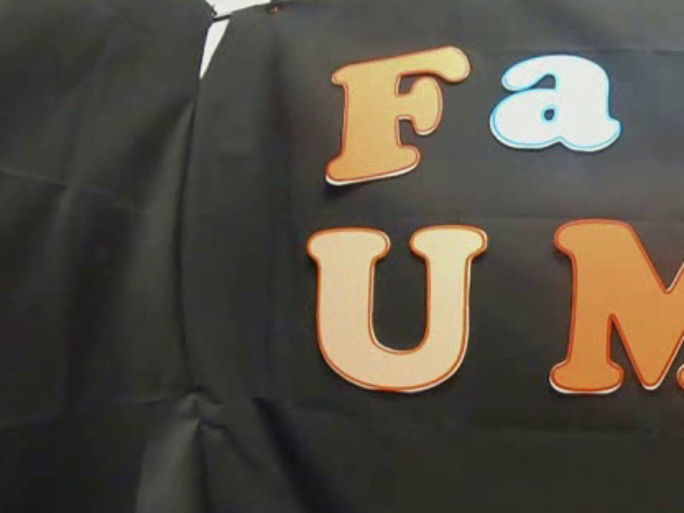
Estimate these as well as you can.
### Determine whether point x=573, y=23 is positioned at a distance of less than 2000 mm from the camera.
yes

### Depth of point x=127, y=242 from the viewer? Use a full sentence.
Relative to the camera, point x=127, y=242 sits at a depth of 963 mm.

### Report the point-to-point distance between point x=573, y=23 and point x=346, y=474. Use a full sentence.
The actual distance between point x=573, y=23 and point x=346, y=474 is close to 1138 mm.

### Tell me whether point x=346, y=474 is closer to the camera than point x=275, y=0.
yes

### How far is point x=503, y=2 from point x=275, y=0? Use a full sentence.
In the real scene, point x=503, y=2 and point x=275, y=0 are separated by 618 mm, point to point.

